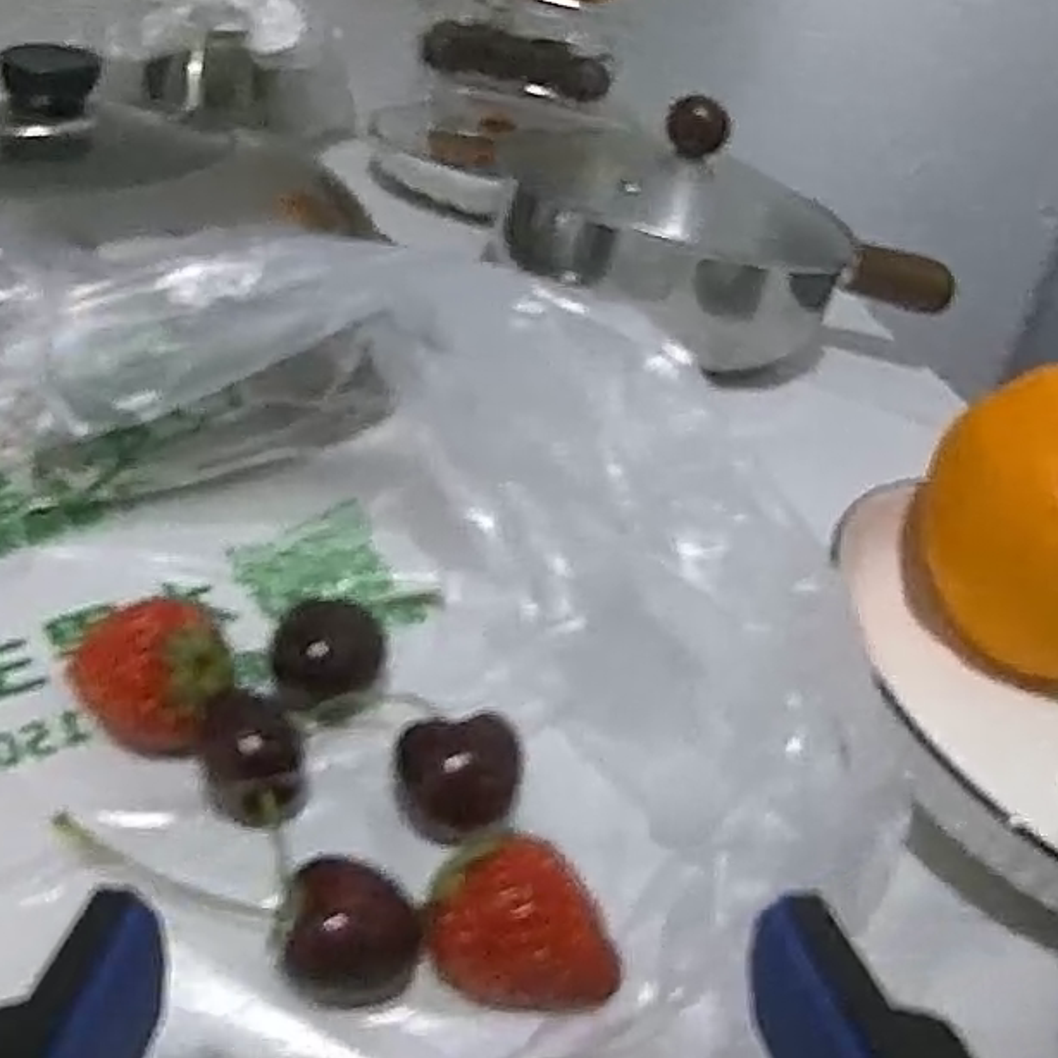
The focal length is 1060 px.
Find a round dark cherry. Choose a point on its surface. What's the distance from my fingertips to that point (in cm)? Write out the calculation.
Where the fingertips would meet: pixel (446, 922), depth: about 13.1 cm
Round dark cherry: pixel (354, 934), depth: about 18.6 cm
Forward = object depth - fingertip depth = 18.6 - 13.1 = 5.5 cm
Right of the fingertips: about -1.7 cm
Down from the fingertips: about 1.7 cm
Total distance = sqrt(forward^2 + right^2 + down^2) = sqrt(5.5^2 + (-1.7)^2 + 1.7^2) = 6.0 cm
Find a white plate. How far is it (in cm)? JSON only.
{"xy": [995, 740], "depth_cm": 27.8}
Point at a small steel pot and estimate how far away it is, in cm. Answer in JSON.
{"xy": [679, 226], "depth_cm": 40.5}
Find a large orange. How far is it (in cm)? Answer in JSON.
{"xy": [1053, 531], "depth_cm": 25.6}
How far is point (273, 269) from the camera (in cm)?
24.7
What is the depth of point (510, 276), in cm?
25.2
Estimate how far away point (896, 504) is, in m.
0.322
